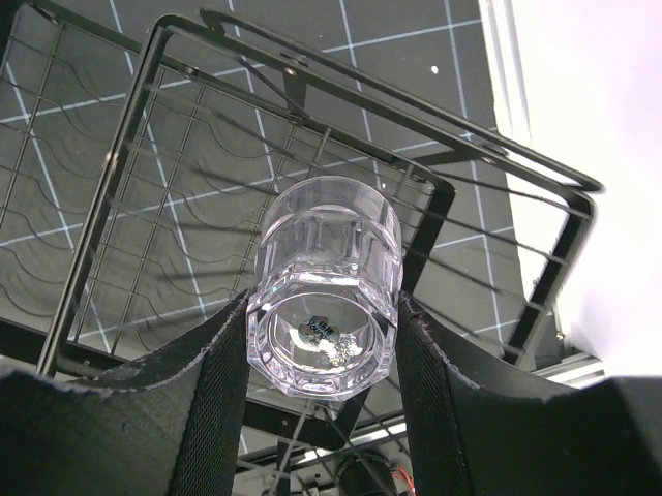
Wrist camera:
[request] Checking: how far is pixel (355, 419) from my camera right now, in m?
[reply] 0.39 m.
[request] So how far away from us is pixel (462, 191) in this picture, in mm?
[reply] 433 mm.
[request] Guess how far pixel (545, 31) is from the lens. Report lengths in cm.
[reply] 39 cm.
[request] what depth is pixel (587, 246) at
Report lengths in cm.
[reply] 43 cm.
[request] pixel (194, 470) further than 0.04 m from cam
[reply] Yep.
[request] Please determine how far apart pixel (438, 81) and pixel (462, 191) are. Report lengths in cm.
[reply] 12 cm.
